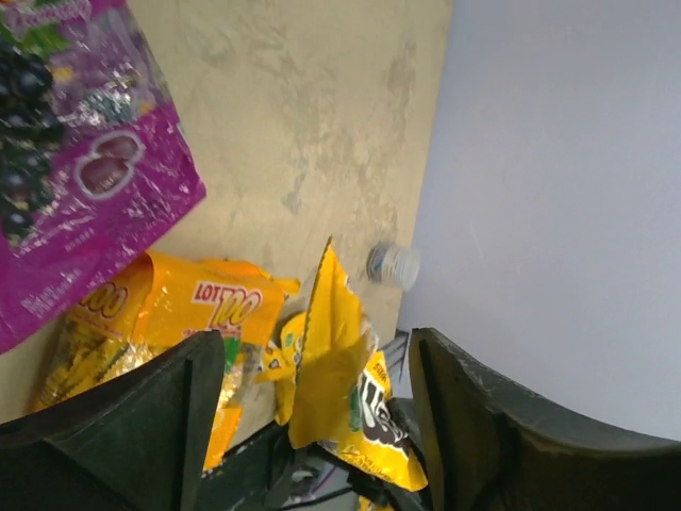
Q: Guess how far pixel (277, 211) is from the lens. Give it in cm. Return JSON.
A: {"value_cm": 42.9}
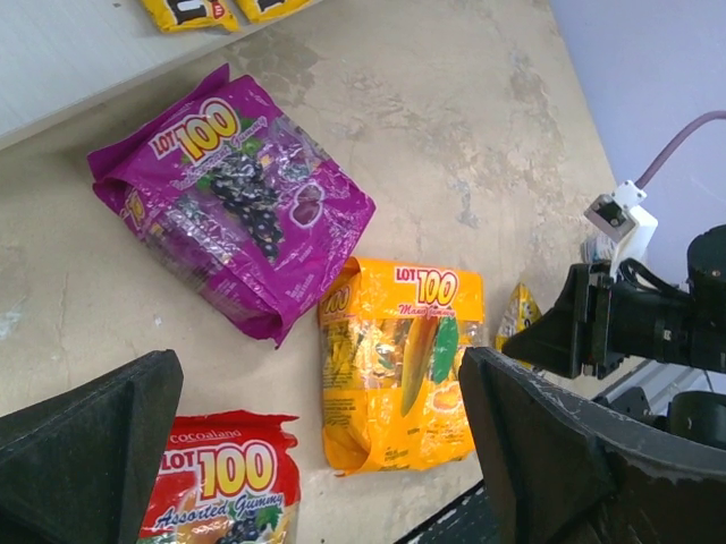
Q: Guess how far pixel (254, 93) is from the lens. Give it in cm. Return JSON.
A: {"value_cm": 35.1}
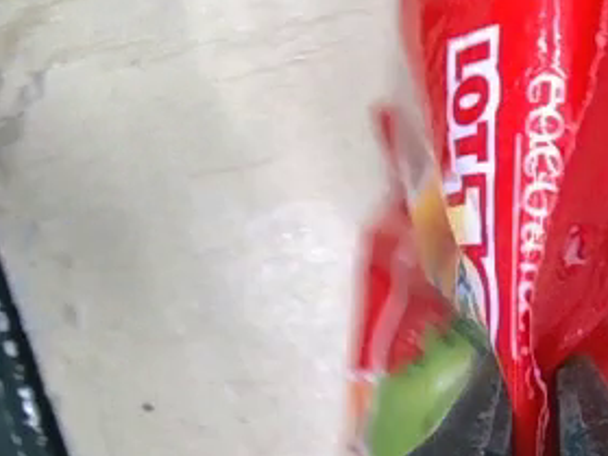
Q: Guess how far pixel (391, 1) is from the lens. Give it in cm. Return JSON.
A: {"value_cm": 32.3}
